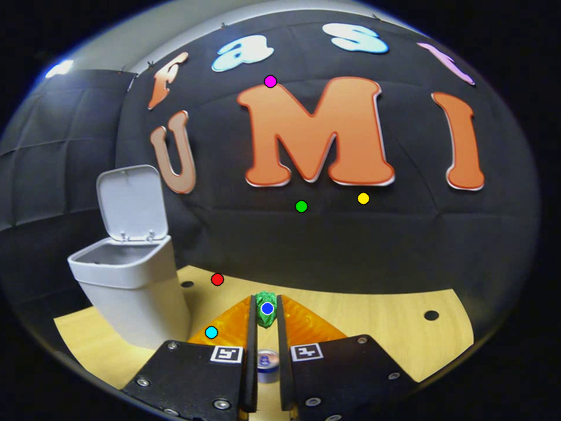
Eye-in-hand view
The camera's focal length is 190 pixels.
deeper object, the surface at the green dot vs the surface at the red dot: the surface at the red dot
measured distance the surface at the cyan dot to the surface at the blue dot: 5.2cm
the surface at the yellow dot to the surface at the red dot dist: 55.3cm
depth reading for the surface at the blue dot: 12.2cm
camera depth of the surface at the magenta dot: 38.1cm
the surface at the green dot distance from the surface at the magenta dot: 38.2cm
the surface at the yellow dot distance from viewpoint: 39.1cm
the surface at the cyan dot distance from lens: 7.8cm
